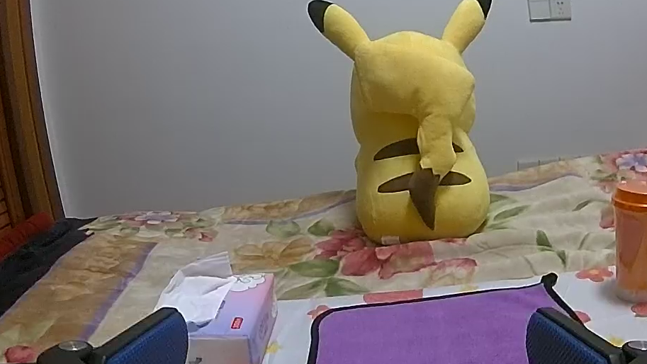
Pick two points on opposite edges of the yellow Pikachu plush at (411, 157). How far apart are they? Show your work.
Physical size ~ 35.3 cm
Edges: (402, 31), (418, 239)
Apparent size = sqrt((418 - 402)**2 + (239 - 31)**2) = 209 px
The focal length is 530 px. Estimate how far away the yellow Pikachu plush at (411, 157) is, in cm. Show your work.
Depth = focal length * physical size / apparent size = 530 * 35.3 / 209 = 89.5 cm
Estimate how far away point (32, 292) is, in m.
0.689
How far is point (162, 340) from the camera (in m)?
0.122
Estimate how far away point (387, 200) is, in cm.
86.3
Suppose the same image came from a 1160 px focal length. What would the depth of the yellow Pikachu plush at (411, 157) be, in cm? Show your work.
Depth = focal length * physical size / apparent size = 1160 * 35.3 / 209 = 195.9 cm
